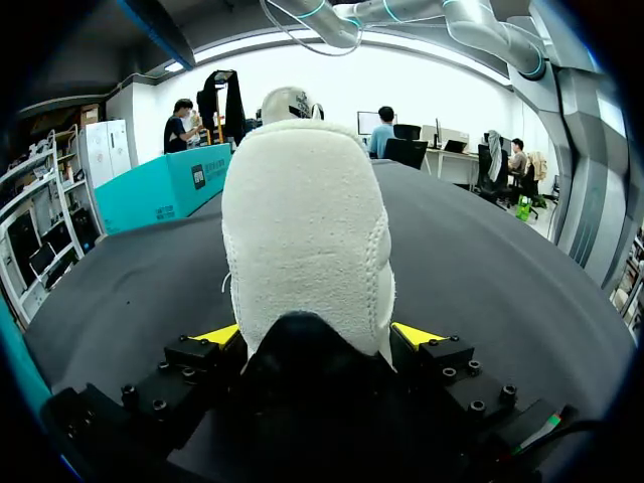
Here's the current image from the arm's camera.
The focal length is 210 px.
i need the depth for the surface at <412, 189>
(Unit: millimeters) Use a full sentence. Seen from the camera, the surface at <412, 189> lies at a depth of 435 millimeters.
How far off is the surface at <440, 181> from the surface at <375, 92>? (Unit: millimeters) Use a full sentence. The Euclidean distance from the surface at <375, 92> to the surface at <440, 181> measures 2913 millimeters.
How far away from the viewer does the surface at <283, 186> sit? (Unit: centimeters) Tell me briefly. The surface at <283, 186> sits 6.4 centimeters from the camera.
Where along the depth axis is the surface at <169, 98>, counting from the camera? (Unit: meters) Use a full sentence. In this image, the depth of the surface at <169, 98> is roughly 2.193 meters.
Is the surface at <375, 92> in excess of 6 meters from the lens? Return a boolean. False
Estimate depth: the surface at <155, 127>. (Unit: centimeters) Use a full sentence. From the viewpoint of this photo, the surface at <155, 127> is 234.9 centimeters away.
